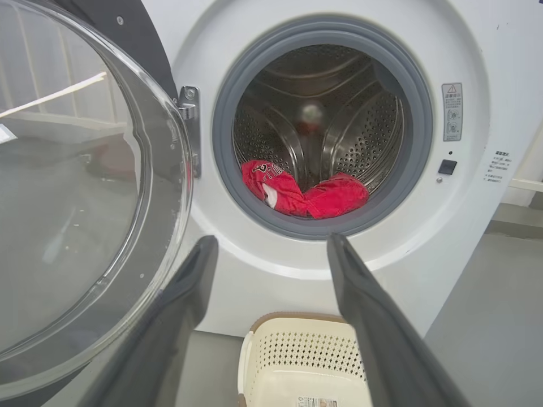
Is distance camera to the grey sticker near (451, 112) smaller than 92 centimetres?
Yes.
depth from camera for the surface at (187, 388)
(in centimetres) Just the number.
53.2
Does the surface at (479, 190) lie farther from the camera than the surface at (335, 96)?
No.
nearer the camera? the surface at (284, 180) or the surface at (444, 216)
surface at (444, 216)
Depth estimate for the surface at (495, 174), please. (in centimetres) Just the number.
38.9
What distance separates the surface at (226, 143) from the camera in centimetres? Just the number.
42.4
